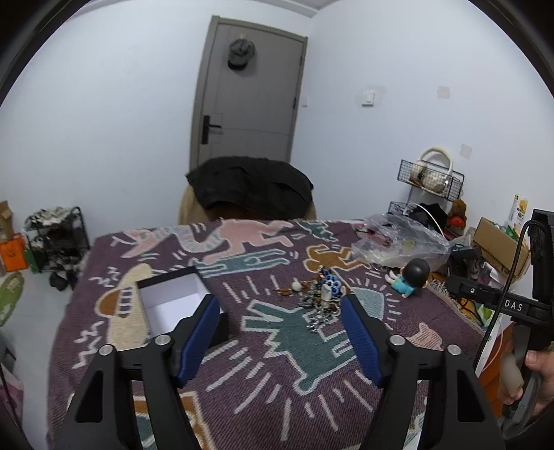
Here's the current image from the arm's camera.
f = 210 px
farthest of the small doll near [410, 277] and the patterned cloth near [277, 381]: small doll
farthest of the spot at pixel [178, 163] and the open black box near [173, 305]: spot at pixel [178, 163]
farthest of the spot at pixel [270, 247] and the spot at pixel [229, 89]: spot at pixel [229, 89]
